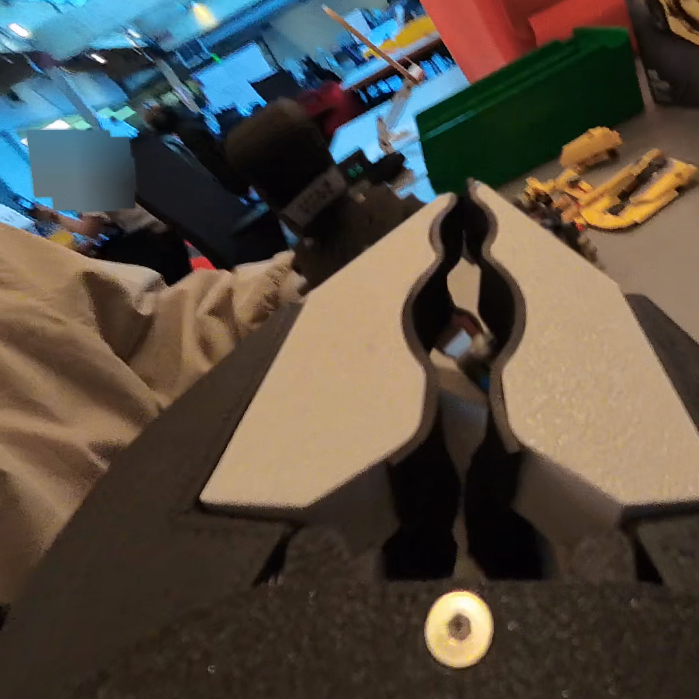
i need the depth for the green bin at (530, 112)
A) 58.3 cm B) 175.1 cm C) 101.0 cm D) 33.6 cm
A
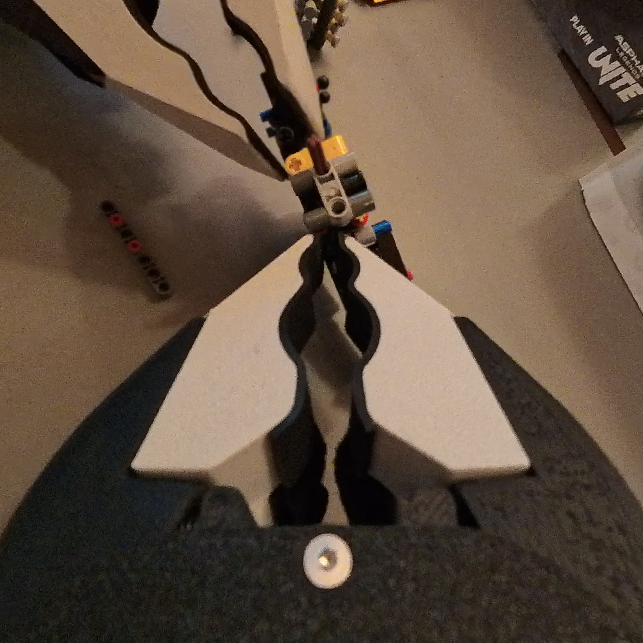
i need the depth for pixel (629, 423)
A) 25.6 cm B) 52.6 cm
A
